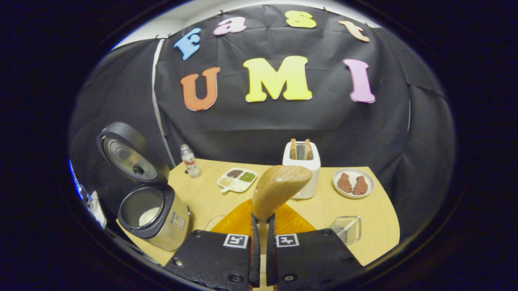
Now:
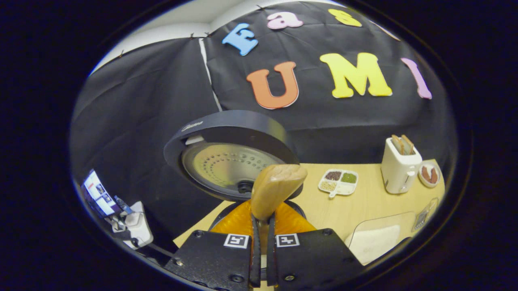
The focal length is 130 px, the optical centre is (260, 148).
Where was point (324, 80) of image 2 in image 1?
[242, 84]
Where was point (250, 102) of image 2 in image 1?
[180, 103]
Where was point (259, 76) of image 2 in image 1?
[190, 80]
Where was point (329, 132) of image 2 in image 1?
[240, 134]
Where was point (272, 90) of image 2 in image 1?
[197, 93]
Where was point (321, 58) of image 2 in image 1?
[244, 63]
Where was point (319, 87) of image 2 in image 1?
[236, 91]
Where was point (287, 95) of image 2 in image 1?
[207, 98]
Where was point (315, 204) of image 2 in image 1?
[208, 198]
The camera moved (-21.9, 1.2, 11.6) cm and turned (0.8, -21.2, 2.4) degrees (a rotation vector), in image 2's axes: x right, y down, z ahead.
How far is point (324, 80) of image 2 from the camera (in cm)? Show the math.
In image 1: (242, 84)
Lens distortion: too large to triangulate
Depth ≈ 54.8 cm
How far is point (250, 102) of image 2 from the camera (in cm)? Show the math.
In image 1: (180, 103)
Lens distortion: too large to triangulate
Depth ≈ 81.3 cm
